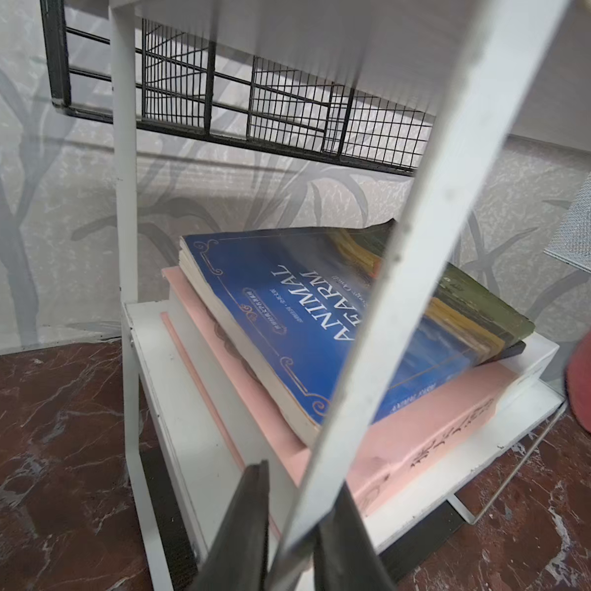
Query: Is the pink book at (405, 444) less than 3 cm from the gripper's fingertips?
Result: No.
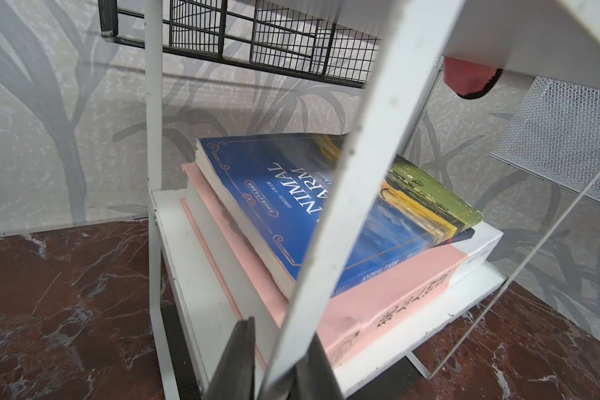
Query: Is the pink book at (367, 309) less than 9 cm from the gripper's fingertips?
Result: Yes.
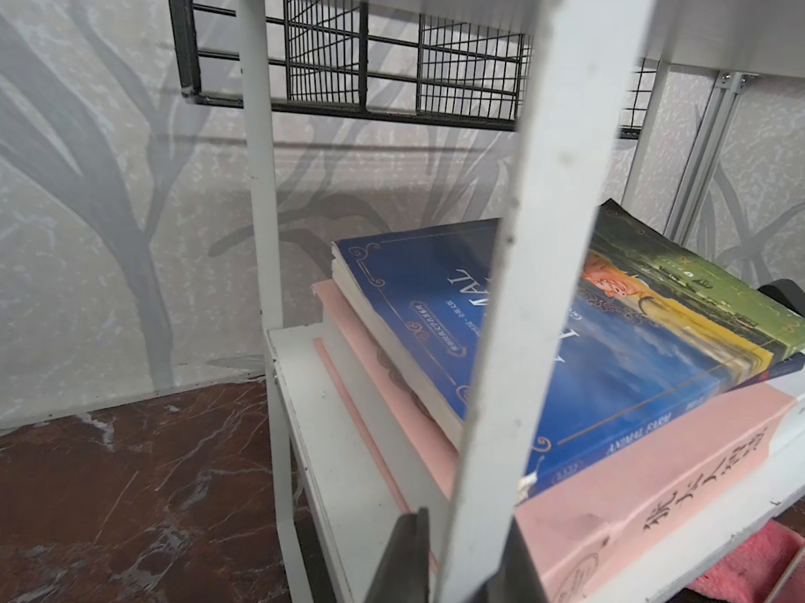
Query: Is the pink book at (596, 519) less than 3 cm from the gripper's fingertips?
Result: No.
